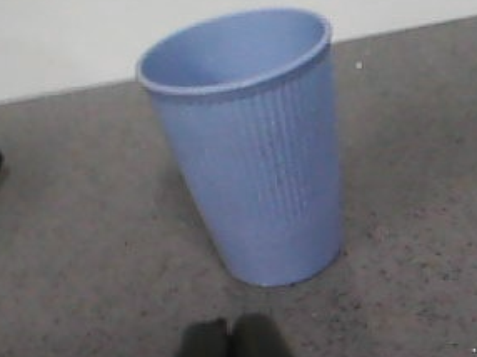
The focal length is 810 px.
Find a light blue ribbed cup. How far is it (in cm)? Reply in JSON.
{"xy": [259, 140], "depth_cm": 30.8}
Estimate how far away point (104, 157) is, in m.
0.51
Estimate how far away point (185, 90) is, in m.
0.30
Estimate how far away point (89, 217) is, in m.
0.45
